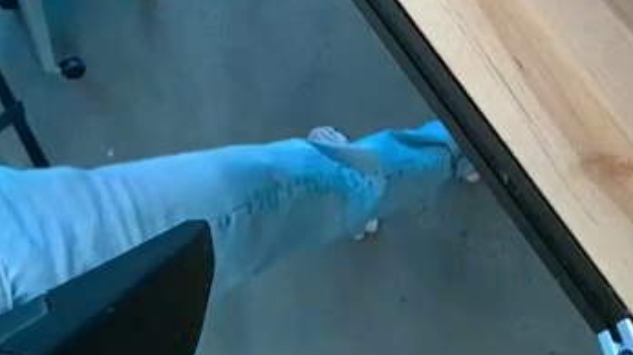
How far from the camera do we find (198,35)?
159.3 cm

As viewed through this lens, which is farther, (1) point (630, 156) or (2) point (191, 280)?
(1) point (630, 156)

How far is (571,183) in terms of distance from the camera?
291 millimetres

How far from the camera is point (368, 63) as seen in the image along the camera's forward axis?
129.5 centimetres

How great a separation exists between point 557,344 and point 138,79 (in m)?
1.31

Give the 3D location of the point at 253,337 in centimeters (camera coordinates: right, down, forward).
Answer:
(-15.5, 41.0, 158.0)

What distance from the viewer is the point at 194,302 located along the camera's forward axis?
0.10 metres

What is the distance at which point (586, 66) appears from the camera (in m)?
0.28

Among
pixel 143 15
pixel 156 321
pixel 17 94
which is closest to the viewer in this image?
pixel 156 321

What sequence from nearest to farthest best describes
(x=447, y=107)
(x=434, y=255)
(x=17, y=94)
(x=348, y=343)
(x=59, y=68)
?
1. (x=447, y=107)
2. (x=434, y=255)
3. (x=348, y=343)
4. (x=59, y=68)
5. (x=17, y=94)

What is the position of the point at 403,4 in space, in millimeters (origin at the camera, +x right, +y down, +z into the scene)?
(50, -99, 333)

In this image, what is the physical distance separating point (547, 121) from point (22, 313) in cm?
27.1

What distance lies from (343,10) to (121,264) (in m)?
1.29

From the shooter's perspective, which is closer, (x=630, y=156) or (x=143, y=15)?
(x=630, y=156)

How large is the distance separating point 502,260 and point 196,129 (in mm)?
891

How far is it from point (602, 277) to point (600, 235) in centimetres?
2.2

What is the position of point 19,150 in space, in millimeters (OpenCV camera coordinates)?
(-1003, -94, 2158)

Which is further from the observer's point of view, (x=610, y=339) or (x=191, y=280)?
(x=610, y=339)

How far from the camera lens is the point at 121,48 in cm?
178.2

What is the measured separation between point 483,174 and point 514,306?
0.92 m

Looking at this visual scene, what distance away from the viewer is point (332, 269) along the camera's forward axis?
1.41 meters

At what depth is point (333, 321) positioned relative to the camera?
141.9 centimetres

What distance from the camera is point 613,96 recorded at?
273 millimetres
